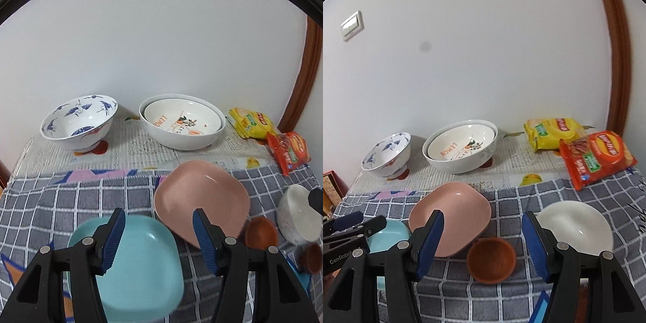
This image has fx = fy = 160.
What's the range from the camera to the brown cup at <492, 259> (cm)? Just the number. 21.2
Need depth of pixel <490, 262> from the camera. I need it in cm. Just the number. 21.0
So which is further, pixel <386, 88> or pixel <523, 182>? pixel <386, 88>
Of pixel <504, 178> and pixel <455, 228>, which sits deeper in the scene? pixel <504, 178>
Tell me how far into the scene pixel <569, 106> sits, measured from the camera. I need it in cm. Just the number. 46.1
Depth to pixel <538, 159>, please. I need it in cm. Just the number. 38.8
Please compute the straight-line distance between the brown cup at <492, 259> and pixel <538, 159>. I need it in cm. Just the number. 26.3
